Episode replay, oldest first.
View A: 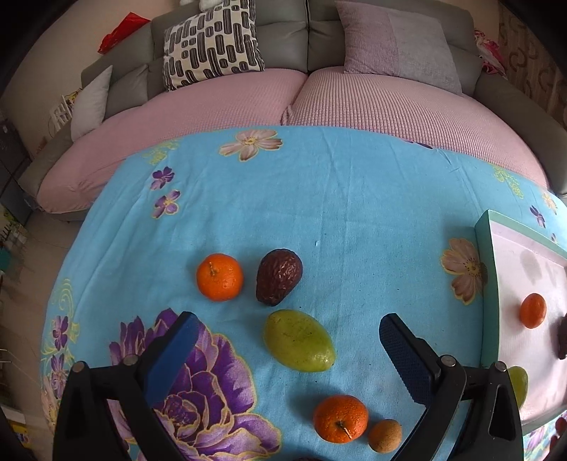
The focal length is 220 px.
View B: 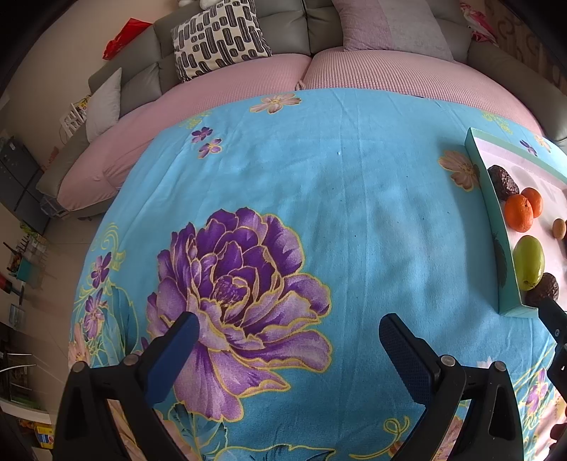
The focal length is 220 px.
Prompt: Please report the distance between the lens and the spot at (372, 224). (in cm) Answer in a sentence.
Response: From the viewpoint of this photo, the spot at (372, 224) is 17.4 cm away.

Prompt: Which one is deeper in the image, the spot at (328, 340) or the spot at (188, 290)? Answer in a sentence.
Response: Of the pair the spot at (188, 290) and the spot at (328, 340), the one farther out is the spot at (188, 290).

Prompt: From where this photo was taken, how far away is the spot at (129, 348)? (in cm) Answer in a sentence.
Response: The distance from the camera to the spot at (129, 348) is 16.5 cm.

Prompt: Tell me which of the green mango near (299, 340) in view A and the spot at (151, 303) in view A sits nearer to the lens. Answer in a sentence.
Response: Of the spot at (151, 303) in view A and the green mango near (299, 340) in view A, the one nearer the lens is the green mango near (299, 340) in view A.

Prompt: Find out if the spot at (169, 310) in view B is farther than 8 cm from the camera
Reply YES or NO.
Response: YES.

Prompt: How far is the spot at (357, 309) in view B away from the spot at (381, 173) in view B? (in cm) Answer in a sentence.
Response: In the real scene, the spot at (357, 309) in view B and the spot at (381, 173) in view B are separated by 14.0 cm, point to point.

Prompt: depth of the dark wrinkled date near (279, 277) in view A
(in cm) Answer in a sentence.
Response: Looking through the camera, the dark wrinkled date near (279, 277) in view A is about 15.4 cm away.

